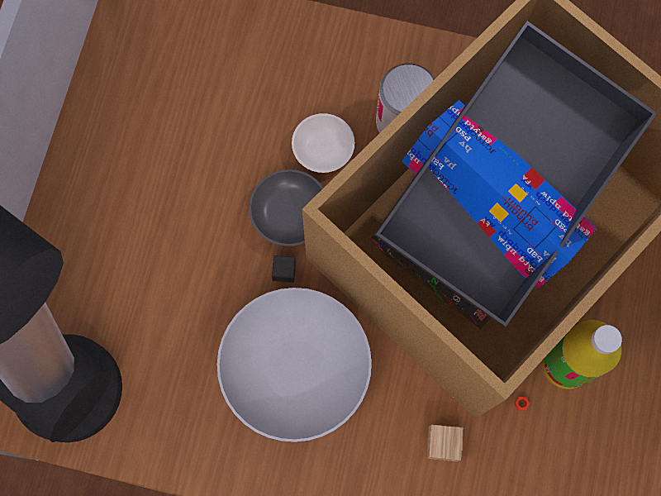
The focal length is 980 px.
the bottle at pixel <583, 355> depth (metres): 1.10
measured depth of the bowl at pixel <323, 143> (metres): 1.33
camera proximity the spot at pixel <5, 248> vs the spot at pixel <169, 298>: spot at pixel <5, 248>
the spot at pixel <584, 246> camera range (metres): 1.29
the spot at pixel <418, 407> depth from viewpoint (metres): 1.24
